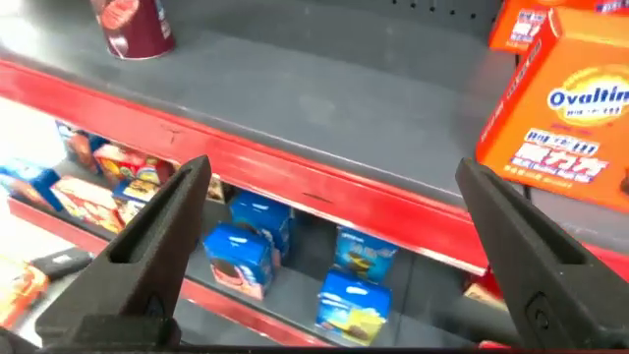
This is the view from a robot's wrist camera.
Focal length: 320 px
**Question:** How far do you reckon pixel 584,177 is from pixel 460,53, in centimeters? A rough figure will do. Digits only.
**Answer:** 20

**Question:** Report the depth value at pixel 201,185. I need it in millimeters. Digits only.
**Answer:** 111

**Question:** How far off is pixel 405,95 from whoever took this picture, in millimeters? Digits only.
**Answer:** 284

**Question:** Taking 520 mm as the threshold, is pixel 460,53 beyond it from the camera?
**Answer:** No

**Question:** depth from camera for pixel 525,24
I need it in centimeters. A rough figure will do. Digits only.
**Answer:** 32

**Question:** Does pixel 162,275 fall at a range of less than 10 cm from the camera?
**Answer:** Yes

